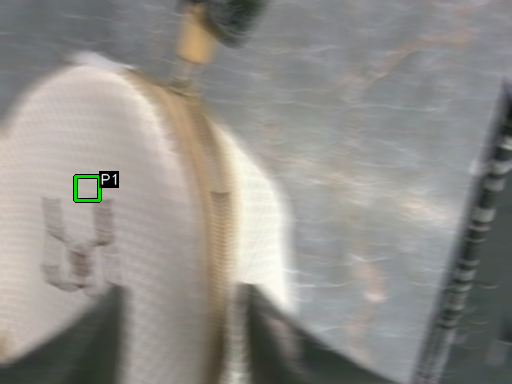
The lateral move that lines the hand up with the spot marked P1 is 3.3 centimeters left.
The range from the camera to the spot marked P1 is 17.1 centimeters.
